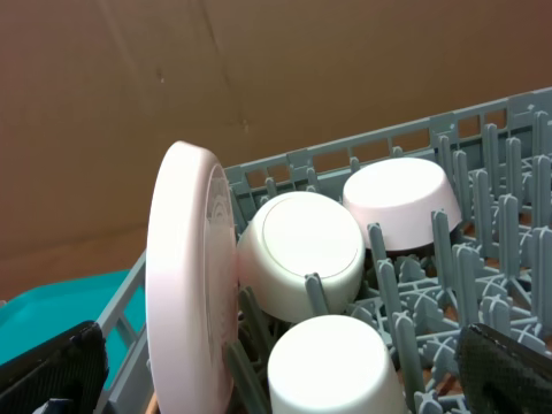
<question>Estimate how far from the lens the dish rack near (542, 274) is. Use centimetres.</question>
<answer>25.3 cm</answer>
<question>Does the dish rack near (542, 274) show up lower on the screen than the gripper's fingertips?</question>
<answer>no</answer>
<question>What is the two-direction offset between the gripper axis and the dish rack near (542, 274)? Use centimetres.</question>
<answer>right: 17.7 cm, then down: 7.7 cm</answer>
